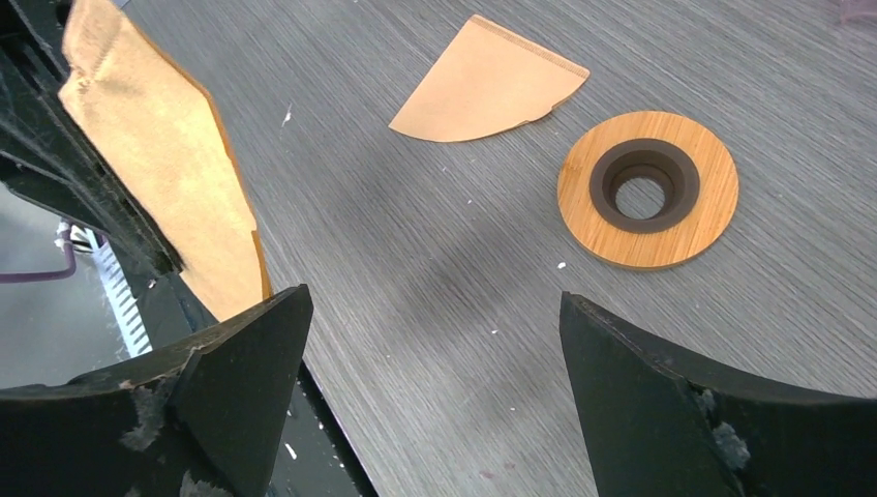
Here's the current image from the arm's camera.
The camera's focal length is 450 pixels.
> need width of the round wooden collar
It measures about 9.9 cm.
> How long would a straight line from the round wooden collar at (649, 144) to the tan paper coffee filter at (497, 82) be?
12.7 cm
